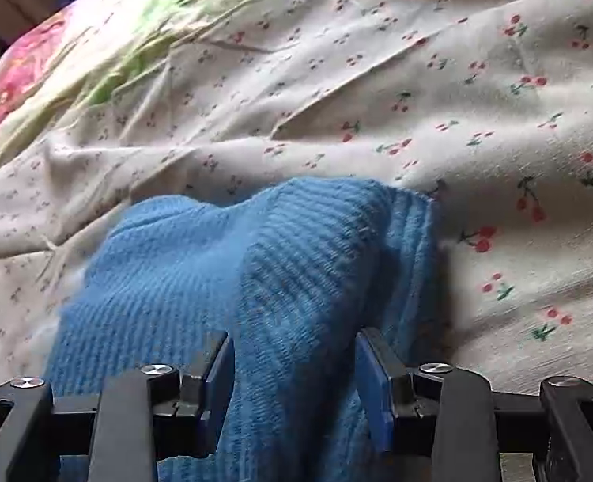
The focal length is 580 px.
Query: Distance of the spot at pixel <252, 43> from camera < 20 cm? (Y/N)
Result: N
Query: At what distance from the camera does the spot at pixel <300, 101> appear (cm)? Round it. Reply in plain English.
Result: Looking through the camera, the spot at pixel <300, 101> is about 37 cm away.
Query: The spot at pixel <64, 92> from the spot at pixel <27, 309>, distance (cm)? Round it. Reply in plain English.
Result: The spot at pixel <27, 309> lies at a distance from the spot at pixel <64, 92> of about 36 cm.
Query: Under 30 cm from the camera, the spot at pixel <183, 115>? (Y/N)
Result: N
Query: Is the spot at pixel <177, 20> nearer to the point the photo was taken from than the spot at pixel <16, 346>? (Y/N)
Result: N
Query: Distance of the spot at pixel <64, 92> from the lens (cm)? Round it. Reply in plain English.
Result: Relative to the camera, the spot at pixel <64, 92> sits at a depth of 72 cm.
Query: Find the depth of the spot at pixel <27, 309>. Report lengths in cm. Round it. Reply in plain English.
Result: The depth of the spot at pixel <27, 309> is 48 cm.
